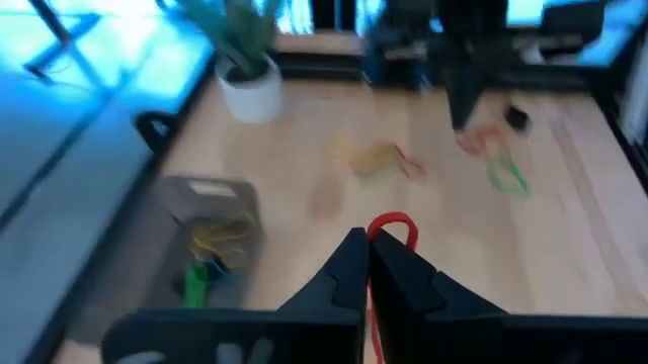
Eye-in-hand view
> I'd like to know which is nearer the camera: the surface at (509, 27) or the surface at (576, 244).
the surface at (509, 27)
> Camera distance of the surface at (95, 66)? Say it as you would aloud.
two hundred twenty-nine centimetres
> Which lies at a shorter distance from the camera: the surface at (70, 106) or the surface at (441, 72)?
the surface at (441, 72)
> Where along the depth axis is the surface at (413, 255), counting from the camera? Say it as you would aloud.
eight centimetres
